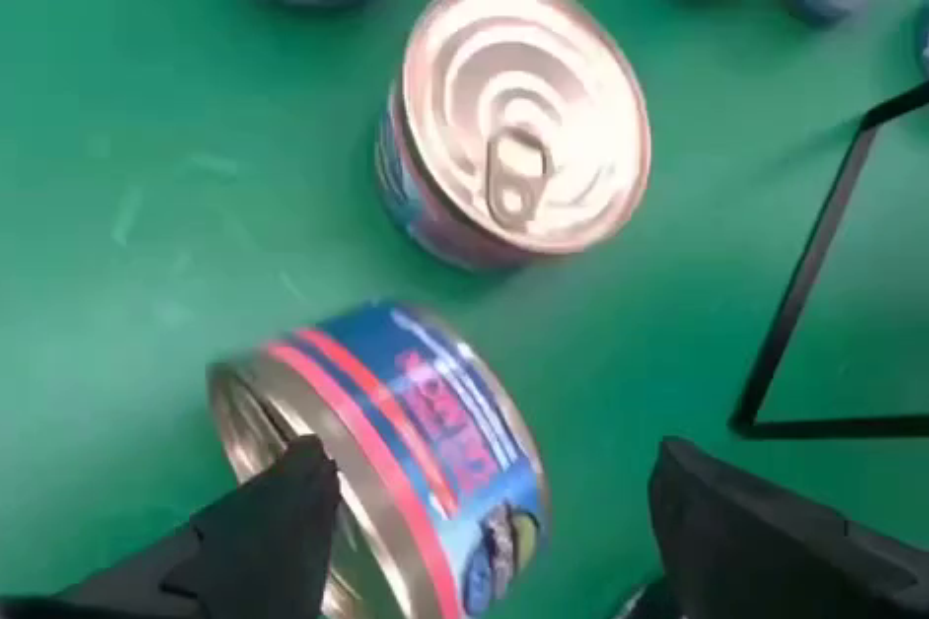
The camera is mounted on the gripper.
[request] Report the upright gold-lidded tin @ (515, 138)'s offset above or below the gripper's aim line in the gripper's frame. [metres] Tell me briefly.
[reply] Go 0.053 m up.
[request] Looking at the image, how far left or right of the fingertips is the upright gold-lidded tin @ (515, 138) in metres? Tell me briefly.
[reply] Just about 0.014 m to the right.
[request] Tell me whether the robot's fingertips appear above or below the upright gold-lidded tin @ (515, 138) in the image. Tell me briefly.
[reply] In the image, the robot's fingertips are below the upright gold-lidded tin @ (515, 138).
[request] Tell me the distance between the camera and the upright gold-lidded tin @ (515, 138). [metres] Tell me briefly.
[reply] Depth: 0.188 m.
